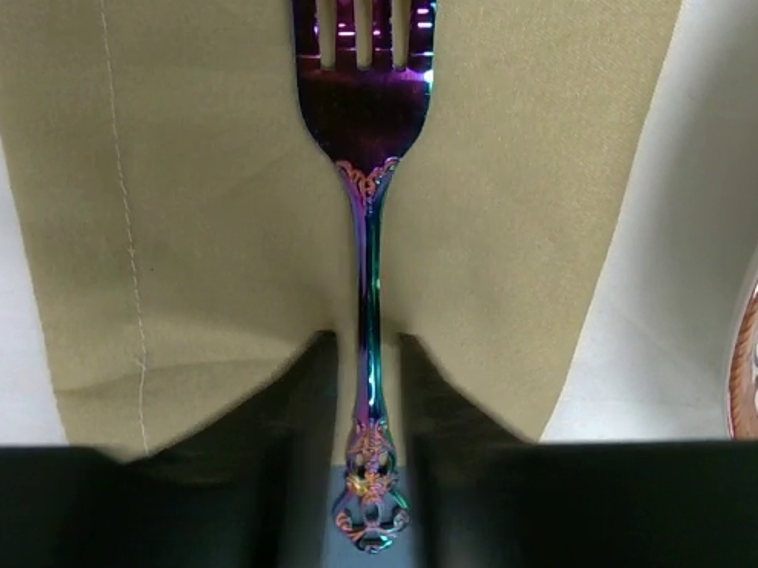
- Given the gripper's current pointing direction, how far ahead of the fingertips is the iridescent fork at (x=365, y=114)?
a: 2.8 cm
b: 1.4 cm
- b: 1.4 cm
